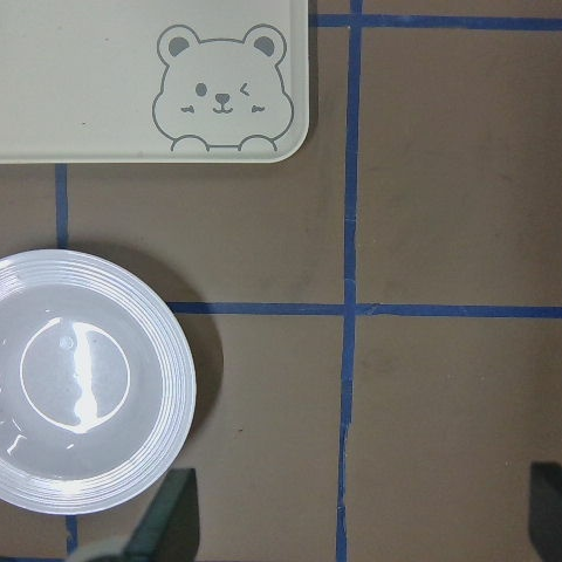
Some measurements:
Which way should the wrist camera pan, left or right, to push the plate at x=68, y=369 out of the image soonest?
Answer:
right
Which side edge of the image is the plate at x=68, y=369 not close to, right or left?
Answer:
right
If you push the tray at x=53, y=81 toward the centre of the photo, on which side of it are you, left or right?
Answer:
left
